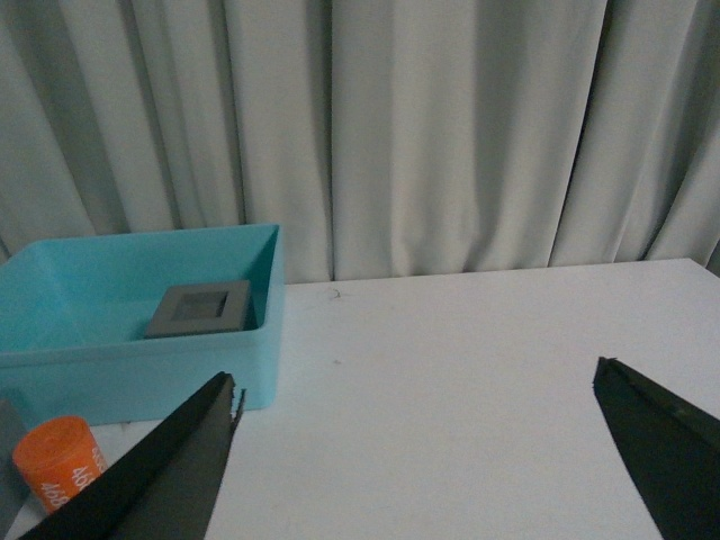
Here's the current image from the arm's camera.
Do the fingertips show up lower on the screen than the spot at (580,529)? No.
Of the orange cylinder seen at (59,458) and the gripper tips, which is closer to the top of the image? The gripper tips are closer to the top edge than the orange cylinder seen at (59,458).
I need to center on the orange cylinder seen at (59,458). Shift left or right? Easy: left.
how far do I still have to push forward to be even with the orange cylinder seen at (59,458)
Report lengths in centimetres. I'd say 12.2 cm.
